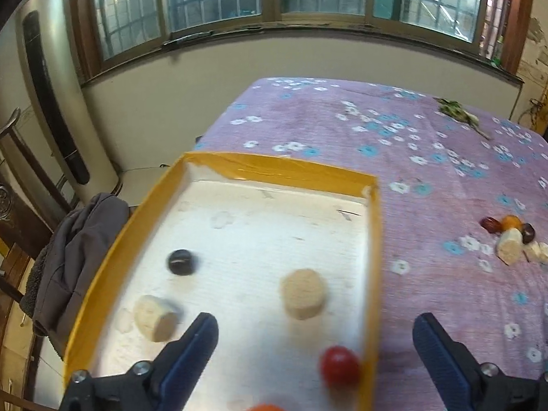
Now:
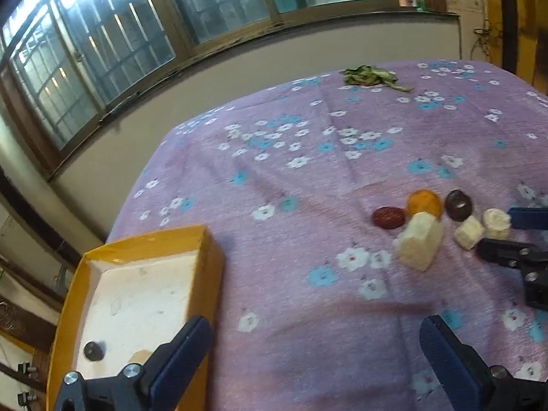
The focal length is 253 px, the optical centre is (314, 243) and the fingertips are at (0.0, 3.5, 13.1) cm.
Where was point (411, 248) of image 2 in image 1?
[510, 247]
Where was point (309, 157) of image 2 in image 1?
[427, 160]
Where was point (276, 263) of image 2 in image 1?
[418, 228]
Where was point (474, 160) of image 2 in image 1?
[532, 209]
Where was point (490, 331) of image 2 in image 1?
[541, 310]
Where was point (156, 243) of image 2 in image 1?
[304, 173]
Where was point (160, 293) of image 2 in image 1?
[295, 220]
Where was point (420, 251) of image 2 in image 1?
[514, 251]
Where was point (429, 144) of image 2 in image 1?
[506, 186]
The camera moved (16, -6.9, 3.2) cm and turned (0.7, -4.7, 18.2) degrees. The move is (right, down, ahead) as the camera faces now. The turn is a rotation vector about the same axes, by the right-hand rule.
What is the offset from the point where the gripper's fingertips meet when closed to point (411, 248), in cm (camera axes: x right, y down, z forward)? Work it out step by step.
Same point in image 1: (510, 247)
Lens distortion: too large to triangulate
Depth by eye ~ 17.3 cm
Right of the camera ~ 7.0 cm
Down from the camera ~ 0.3 cm
From the fingertips = (right, down, depth) - fingertips = (7.0, 0.3, 17.3) - (0.0, 3.5, 13.1) = (7.0, -3.2, 4.2) cm
Would closing now pinch that exact spot? no
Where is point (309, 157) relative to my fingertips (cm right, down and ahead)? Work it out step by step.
Same point in image 1: (427, 160)
Lens distortion: too large to triangulate
Depth by eye ~ 30.3 cm
Right of the camera ~ -0.5 cm
Down from the camera ~ -10.7 cm
From the fingertips = (right, down, depth) - fingertips = (-0.5, -10.7, 30.3) - (0.0, 3.5, 13.1) = (-0.5, -14.2, 17.2) cm
Would closing now pinch that exact spot? no
